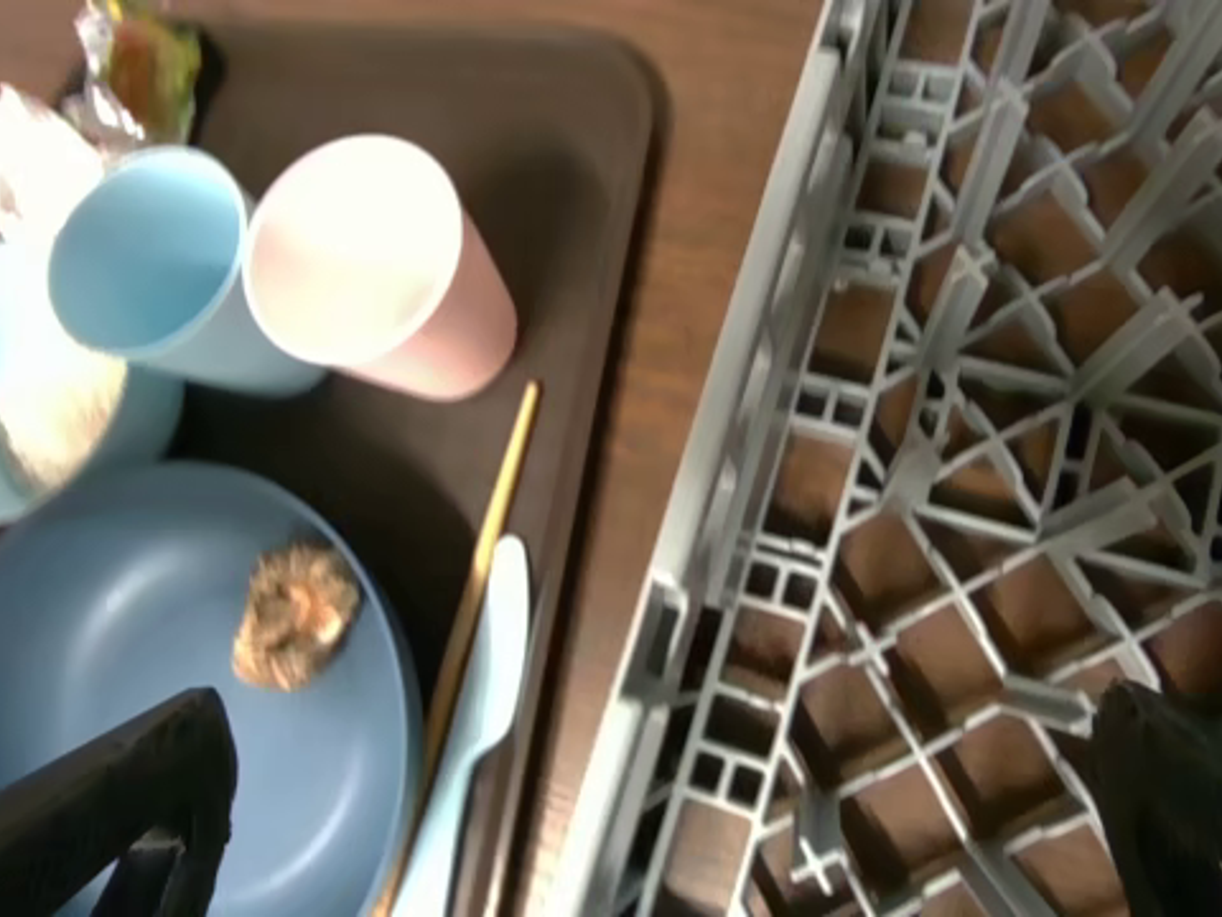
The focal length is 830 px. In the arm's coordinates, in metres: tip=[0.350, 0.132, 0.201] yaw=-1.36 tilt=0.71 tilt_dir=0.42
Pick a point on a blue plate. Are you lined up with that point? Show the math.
Blue plate: pixel (92, 620)
Spot straight below the gripper: (771, 704)
Error right in the image ≈ -0.271 m
Error up in the image ≈ 0.028 m
Image right, in the arm's axes = (cos(yaw), sin(yaw)) = (cos(-1.36), sin(-1.36)) = (0.209, -0.978)
Image up, in the arm's axes = (-sin(yaw), cos(yaw)) = (0.978, 0.209)
Move = error right × image right + error up × image up = -0.271 × (0.209, -0.978) + 0.028 × (0.978, 0.209) = (-0.029, 0.271) m
New position = tip + move = (0.350, 0.132) + (-0.029, 0.271) = (0.321, 0.403) m
Length of the move = √((-0.029)² + 0.271²) = 0.273 m
Lined up (within 0.02 m)? 0.273 ≥ 0.02, so no
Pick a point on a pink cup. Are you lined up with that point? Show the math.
Pink cup: pixel (380, 301)
Spot straight below the gripper: (771, 704)
Error right in the image ≈ -0.142 m
Error up in the image ≈ 0.145 m
Image right, in the arm's axes = (cos(yaw), sin(yaw)) = (cos(-1.36), sin(-1.36)) = (0.209, -0.978)
Image up, in the arm's axes = (-sin(yaw), cos(yaw)) = (0.978, 0.209)
Move = error right × image right + error up × image up = -0.142 × (0.209, -0.978) + 0.145 × (0.978, 0.209) = (0.112, 0.169) m
New position = tip + move = (0.350, 0.132) + (0.112, 0.169) = (0.462, 0.301) m
Length of the move = √(0.112² + 0.169²) = 0.203 m
Lined up (within 0.02 m)? 0.203 ≥ 0.02, so no
